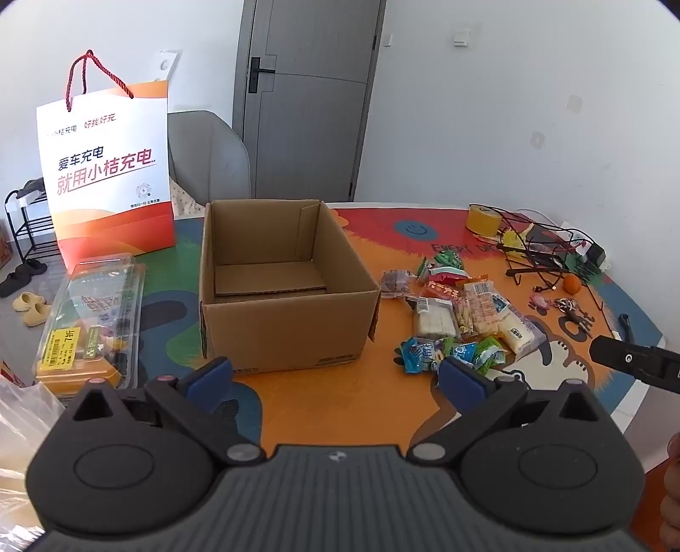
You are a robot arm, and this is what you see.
Estimate how far from the lens point x=332, y=205 is. Tell me briefly.
Approximately 650 mm.
3000 mm — is point x=386, y=104 closer than that to the camera? (yes/no)
yes
What's the depth of point x=587, y=266 in this frame? Answer in a sentence.
I'd say 635 mm.
Measured from the camera, is point x=113, y=126 farther than point x=94, y=332? (yes/no)
yes
